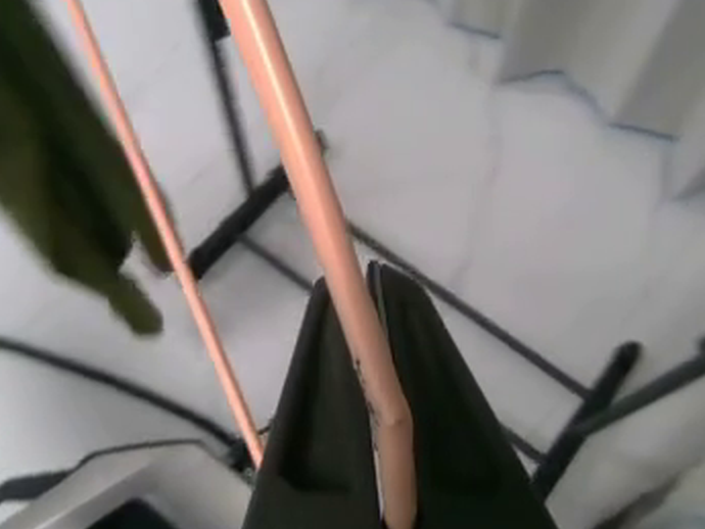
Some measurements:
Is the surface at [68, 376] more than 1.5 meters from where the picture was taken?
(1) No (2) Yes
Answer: 1
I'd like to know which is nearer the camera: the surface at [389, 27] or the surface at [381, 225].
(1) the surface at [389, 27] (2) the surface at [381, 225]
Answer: 2
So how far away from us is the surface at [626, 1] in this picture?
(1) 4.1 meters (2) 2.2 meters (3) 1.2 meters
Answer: 3
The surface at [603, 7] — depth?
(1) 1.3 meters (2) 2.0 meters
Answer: 1
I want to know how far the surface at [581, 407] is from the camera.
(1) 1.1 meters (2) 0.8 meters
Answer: 1
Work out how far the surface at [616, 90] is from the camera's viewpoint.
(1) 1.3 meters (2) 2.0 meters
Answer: 1
